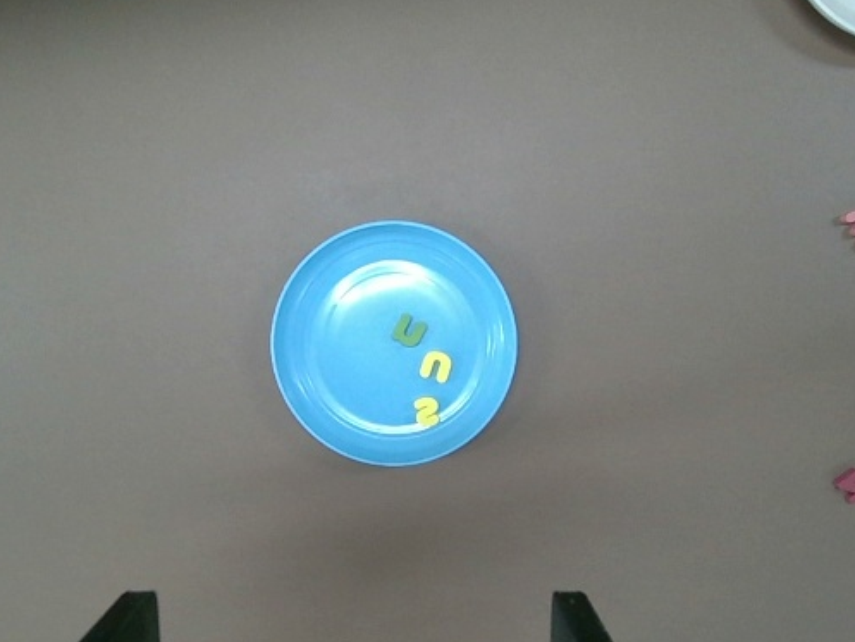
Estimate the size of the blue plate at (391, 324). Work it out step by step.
Physical size ≈ 19.7 cm
Edges: (307, 256), (480, 429)
Apparent size = √((480 - 307)² + (429 - 256)²) = 245 px
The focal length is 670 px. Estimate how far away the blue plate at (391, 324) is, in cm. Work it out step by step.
Distance = focal length × physical size / apparent size = 670 × 19.7 / 245 = 53.9 cm
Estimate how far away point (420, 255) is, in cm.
54.5
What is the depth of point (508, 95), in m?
0.545
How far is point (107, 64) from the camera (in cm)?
54.7
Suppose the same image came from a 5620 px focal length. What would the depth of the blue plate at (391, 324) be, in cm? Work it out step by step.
Distance = focal length × physical size / apparent size = 5620 × 19.7 / 245 = 451.9 cm
